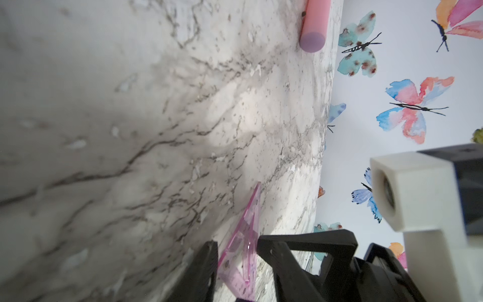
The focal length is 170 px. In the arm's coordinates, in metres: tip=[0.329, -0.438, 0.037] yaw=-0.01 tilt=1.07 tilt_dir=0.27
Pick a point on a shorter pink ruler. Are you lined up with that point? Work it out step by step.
Shorter pink ruler: at (239, 280)
Where the gripper would land, going straight down: (216, 237)
Offset right in the picture ≈ 0.022 m
Offset up in the picture ≈ -0.050 m
Picture right, in the arm's axes = (cos(yaw), sin(yaw)) = (cos(-0.01), sin(-0.01)) = (1.000, -0.010)
Picture up, in the arm's axes = (-sin(yaw), cos(yaw)) = (0.010, 1.000)
Move = offset right × picture right + offset up × picture up = 0.022 × (1.000, -0.010) + (-0.050) × (0.010, 1.000) = (0.021, -0.050) m
Target = tip + move = (0.329, -0.438) + (0.021, -0.050) = (0.350, -0.488) m
Distance to move = √(0.021² + (-0.050)²) = 0.054 m
Lined up (within 0.02 m)? 0.054 ≥ 0.02, so no
